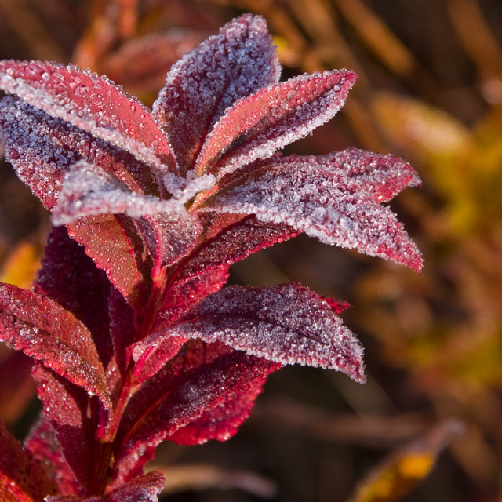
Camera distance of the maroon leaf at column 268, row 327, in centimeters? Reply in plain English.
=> The estimated depth of the maroon leaf at column 268, row 327 from the camera is 20.4 cm.
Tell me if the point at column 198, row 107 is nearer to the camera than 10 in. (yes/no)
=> yes
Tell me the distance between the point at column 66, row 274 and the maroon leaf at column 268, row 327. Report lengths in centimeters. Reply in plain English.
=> The point at column 66, row 274 and the maroon leaf at column 268, row 327 are 4.9 cm apart.
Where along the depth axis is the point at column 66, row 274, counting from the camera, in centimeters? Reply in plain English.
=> The z-distance from the camera to the point at column 66, row 274 is 22.7 cm.
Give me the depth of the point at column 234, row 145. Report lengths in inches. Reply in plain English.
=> In this image, the depth of the point at column 234, row 145 is roughly 8.4 in.
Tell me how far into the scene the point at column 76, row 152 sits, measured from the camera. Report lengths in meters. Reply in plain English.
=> From where the picture was taken, the point at column 76, row 152 is about 0.209 m away.
